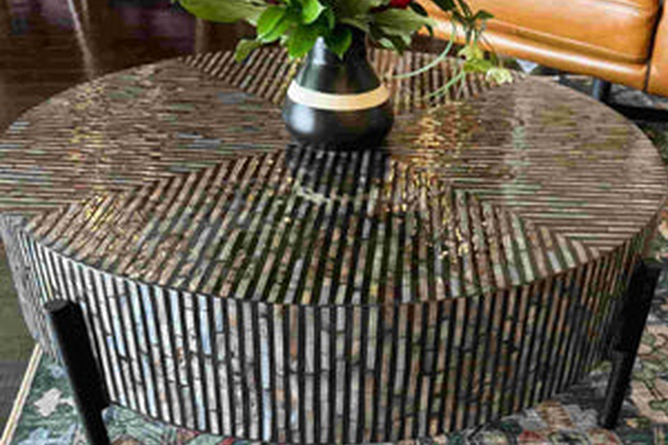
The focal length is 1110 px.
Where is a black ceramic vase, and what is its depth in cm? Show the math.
Pixel: (337, 101)
Edges: (321, 41), (352, 150)
Size in the image = √((352 − 321)² + (150 − 41)²) = 113 px
Real size ≈ 16.3 cm
Depth = focal length × real size / size in the image = 1110 × 16.3 / 113 = 160.1 cm
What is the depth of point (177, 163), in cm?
158.5
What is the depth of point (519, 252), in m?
1.45
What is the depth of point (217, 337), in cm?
138.6
